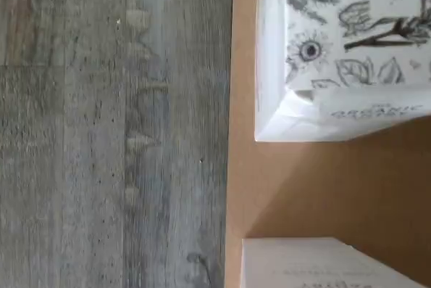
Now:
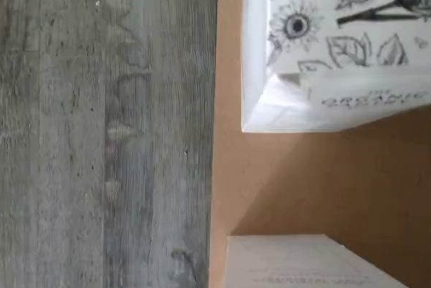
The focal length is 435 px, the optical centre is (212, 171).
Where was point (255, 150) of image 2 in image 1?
[267, 158]
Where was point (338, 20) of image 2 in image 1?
[345, 46]
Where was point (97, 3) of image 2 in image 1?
[118, 21]
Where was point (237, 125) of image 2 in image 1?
[250, 135]
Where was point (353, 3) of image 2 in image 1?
[358, 32]
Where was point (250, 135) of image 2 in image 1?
[263, 144]
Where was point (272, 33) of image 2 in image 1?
[289, 57]
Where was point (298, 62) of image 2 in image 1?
[312, 81]
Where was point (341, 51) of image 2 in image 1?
[348, 72]
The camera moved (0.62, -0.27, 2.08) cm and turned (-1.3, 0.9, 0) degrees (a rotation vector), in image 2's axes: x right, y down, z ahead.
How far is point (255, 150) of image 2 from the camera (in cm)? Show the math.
Match in image 1: (267, 158)
Lens distortion: small
Corrected for the turn = (267, 158) rotated by (1.3, -0.9, 0) degrees = (260, 148)
Shift in x = 260 - 255 = 5 px, too small to triangulate
Estimated depth ~ 29.5 cm
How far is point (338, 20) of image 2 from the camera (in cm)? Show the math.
Match in image 1: (345, 46)
Lens distortion: small
Corrected for the turn = (345, 46) rotated by (1.3, -0.9, 0) degrees = (338, 36)
Shift in y = 36 - 20 = 16 px
Pixels from centre = 36 - 171 = -135 px
Depth = (focal length * move down - pixels from centre * move ahead) / shift = (435 * (-0.27) - (-135) * 2.08) / 16 = (-117.45 - (-280.8)) / 16 = 163.35 / 16 = 10.2 cm
